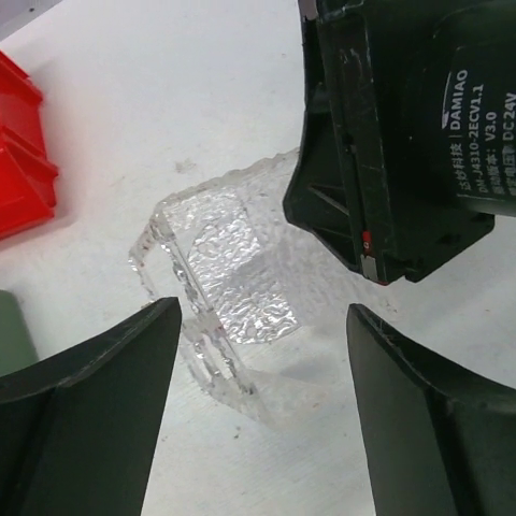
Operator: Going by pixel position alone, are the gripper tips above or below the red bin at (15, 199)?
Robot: In the photo, the gripper tips are below the red bin at (15, 199).
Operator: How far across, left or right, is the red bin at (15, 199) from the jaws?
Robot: Probably 21.9cm left.
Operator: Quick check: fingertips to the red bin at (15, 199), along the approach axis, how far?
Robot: That'd be 18.3cm.
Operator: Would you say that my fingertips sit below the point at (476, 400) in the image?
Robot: No.
